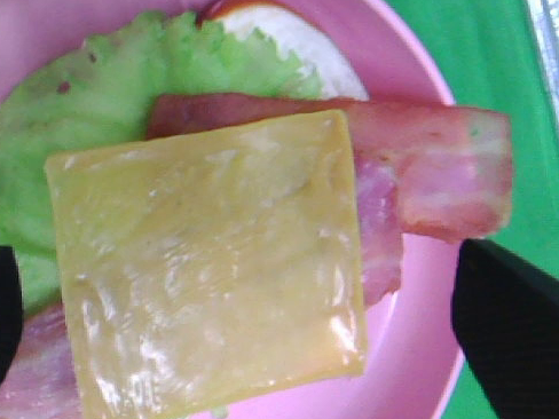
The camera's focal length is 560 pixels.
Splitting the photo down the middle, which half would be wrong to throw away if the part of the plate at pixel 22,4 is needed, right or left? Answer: left
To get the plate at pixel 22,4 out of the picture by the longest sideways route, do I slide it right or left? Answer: right
